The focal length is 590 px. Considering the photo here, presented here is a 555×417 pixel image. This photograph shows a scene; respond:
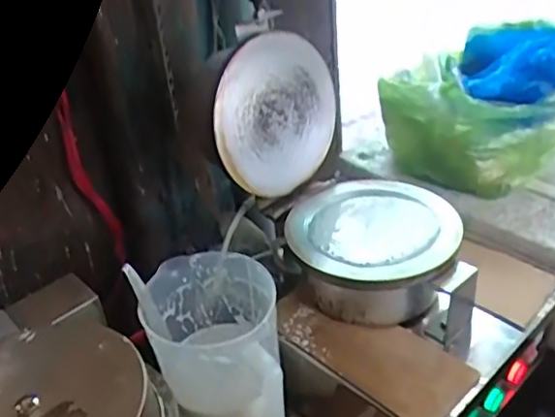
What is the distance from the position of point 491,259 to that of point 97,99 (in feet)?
1.882

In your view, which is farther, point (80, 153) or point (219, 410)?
point (80, 153)

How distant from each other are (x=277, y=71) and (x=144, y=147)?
0.864 feet

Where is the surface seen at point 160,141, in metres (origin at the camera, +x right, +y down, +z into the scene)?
(-0.174, -0.100, 0.874)

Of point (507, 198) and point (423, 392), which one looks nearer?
point (423, 392)

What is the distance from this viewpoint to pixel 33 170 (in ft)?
2.815

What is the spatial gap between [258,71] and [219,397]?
14.09 inches

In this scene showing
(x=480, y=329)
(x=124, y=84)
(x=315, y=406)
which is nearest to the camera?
(x=480, y=329)

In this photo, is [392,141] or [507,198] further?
[392,141]

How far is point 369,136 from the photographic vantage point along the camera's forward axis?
2034mm

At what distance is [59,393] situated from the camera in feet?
1.477

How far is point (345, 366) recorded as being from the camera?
23.85 inches

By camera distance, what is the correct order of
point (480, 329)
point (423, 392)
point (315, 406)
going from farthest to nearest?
point (315, 406)
point (480, 329)
point (423, 392)

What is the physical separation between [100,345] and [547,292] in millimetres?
513

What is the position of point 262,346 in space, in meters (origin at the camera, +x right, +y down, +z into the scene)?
(-0.013, 0.128, 0.546)

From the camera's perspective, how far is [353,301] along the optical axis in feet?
2.100

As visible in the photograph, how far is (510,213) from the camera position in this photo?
0.791m

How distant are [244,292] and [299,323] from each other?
0.237 feet

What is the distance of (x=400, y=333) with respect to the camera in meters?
0.639

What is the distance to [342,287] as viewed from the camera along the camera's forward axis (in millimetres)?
634

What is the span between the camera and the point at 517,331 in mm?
631

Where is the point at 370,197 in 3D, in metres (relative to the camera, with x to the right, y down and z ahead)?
(0.117, -0.014, 0.738)

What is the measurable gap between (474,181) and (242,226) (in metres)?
0.411
